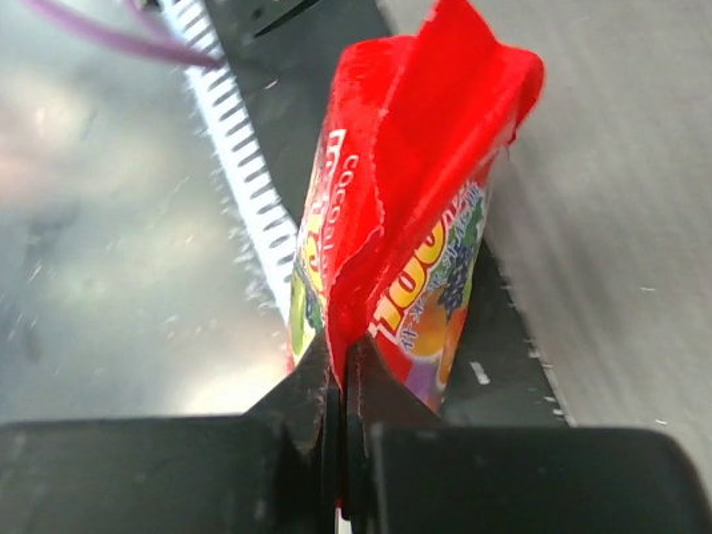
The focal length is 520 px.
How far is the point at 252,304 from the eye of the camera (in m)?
0.326

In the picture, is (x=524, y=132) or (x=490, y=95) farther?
(x=524, y=132)

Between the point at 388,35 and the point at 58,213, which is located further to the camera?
the point at 58,213

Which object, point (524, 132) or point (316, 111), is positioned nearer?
point (524, 132)

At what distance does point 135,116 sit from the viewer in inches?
13.98

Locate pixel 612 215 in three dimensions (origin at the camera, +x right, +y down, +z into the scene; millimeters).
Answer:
(123, -25, 248)

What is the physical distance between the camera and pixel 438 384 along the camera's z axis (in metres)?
0.198

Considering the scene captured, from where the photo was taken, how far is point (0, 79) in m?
0.402

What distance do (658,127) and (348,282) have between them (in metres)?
0.193

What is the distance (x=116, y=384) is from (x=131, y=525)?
0.380 meters

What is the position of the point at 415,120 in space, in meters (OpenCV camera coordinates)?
(0.015, -0.038, 0.134)

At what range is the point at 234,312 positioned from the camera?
13.05 inches

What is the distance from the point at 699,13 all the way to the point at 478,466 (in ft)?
0.910

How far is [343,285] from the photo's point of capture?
4.97 inches

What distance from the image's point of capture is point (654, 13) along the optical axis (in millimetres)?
239

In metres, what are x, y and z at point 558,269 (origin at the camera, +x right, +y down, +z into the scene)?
(0.100, 0.001, 0.258)

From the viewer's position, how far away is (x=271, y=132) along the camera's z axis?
31.5cm

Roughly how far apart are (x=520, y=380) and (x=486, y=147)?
0.161m

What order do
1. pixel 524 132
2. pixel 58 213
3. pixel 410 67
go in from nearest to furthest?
pixel 410 67 < pixel 524 132 < pixel 58 213

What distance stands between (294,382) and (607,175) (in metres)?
0.211

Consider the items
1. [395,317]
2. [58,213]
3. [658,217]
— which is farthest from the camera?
[58,213]

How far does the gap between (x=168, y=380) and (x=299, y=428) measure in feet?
1.003

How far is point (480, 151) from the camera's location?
0.467 ft
